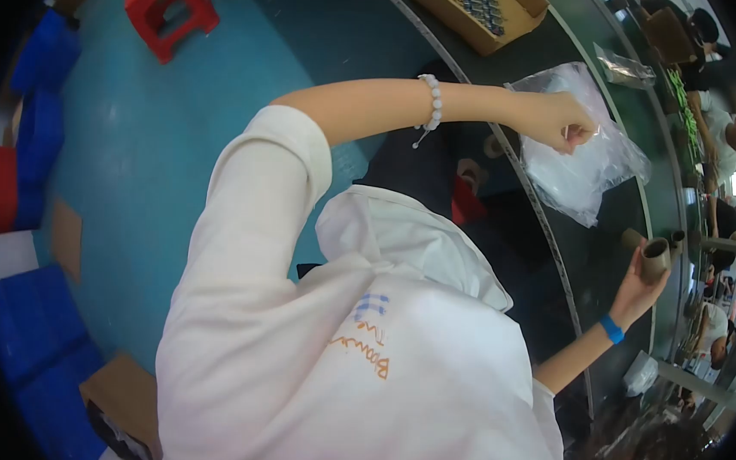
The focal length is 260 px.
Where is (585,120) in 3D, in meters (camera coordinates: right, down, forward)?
(0.250, -0.126, 0.206)

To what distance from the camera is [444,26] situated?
295 millimetres

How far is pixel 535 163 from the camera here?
316 millimetres

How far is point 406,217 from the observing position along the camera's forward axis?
40.1 cm

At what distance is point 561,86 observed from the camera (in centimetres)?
29.3

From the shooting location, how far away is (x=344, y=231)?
402 mm

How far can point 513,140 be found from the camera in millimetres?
315

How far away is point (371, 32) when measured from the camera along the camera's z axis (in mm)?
996

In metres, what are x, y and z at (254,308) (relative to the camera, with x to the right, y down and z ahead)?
(-0.054, 0.037, 0.114)

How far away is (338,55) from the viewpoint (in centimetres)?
103.3

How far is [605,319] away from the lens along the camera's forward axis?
0.898ft

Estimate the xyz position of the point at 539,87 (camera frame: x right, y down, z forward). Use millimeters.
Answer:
(252, -212, 288)
